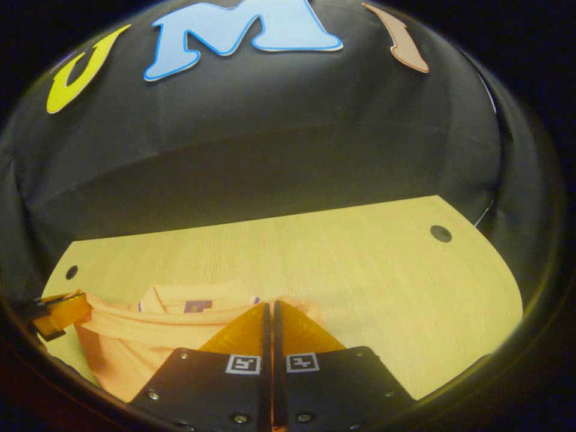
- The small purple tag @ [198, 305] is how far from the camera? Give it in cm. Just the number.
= 20.6
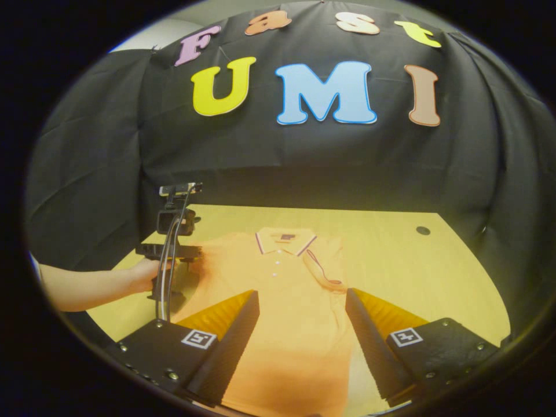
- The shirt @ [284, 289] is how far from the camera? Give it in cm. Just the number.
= 34.8
